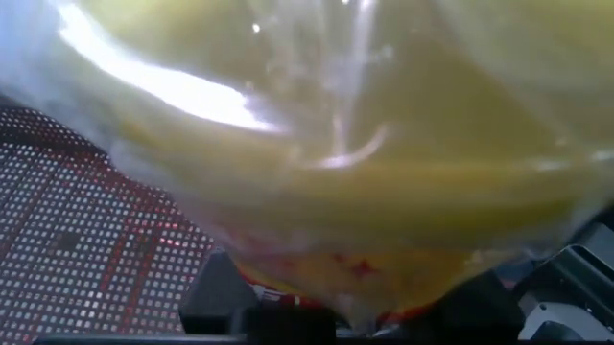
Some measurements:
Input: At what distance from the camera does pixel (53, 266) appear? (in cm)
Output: 40.5cm
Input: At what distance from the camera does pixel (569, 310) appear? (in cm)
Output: 40.5cm
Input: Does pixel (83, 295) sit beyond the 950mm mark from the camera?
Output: no
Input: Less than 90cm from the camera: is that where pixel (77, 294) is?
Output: yes
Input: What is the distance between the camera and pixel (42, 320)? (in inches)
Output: 15.1in
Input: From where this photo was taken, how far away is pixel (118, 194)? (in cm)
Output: 44.5cm
